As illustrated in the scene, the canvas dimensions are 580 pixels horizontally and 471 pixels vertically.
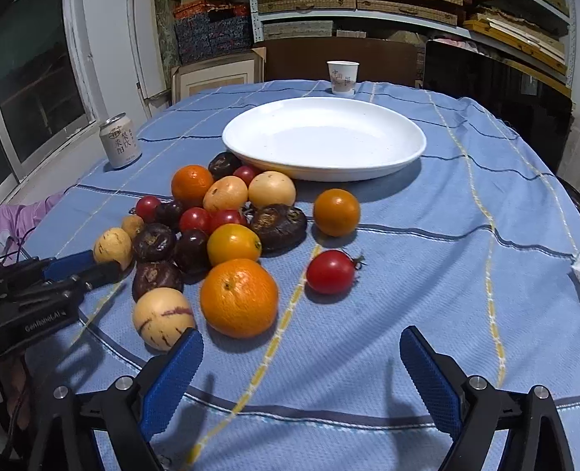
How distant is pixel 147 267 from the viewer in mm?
174

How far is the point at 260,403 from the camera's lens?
0.113m

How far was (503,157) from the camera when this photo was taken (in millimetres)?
299

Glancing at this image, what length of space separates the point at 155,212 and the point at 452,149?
0.396m

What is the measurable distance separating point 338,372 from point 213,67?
5.449ft

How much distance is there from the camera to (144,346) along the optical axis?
0.147 metres

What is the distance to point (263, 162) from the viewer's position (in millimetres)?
233

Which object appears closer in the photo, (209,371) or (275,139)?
(209,371)

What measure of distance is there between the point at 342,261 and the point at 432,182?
17.7cm

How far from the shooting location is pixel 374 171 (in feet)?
0.730

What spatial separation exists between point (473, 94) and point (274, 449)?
11.279 feet

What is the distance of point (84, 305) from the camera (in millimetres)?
173

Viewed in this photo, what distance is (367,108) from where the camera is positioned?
0.366 meters

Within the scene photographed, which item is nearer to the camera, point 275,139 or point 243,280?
point 243,280

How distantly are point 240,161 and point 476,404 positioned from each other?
0.965 feet

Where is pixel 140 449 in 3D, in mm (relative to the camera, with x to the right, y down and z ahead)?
(-38, 50, 38)

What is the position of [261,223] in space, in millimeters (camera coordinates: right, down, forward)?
(-22, -9, 198)

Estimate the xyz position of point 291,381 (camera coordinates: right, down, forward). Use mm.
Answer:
(0, 78, 122)

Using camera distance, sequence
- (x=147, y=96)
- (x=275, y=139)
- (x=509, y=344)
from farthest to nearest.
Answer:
(x=147, y=96)
(x=275, y=139)
(x=509, y=344)

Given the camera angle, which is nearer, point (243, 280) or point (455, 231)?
point (243, 280)

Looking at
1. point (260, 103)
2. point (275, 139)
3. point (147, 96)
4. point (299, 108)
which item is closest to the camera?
point (275, 139)

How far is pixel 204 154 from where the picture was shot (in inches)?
13.69

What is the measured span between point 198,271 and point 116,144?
33.4cm
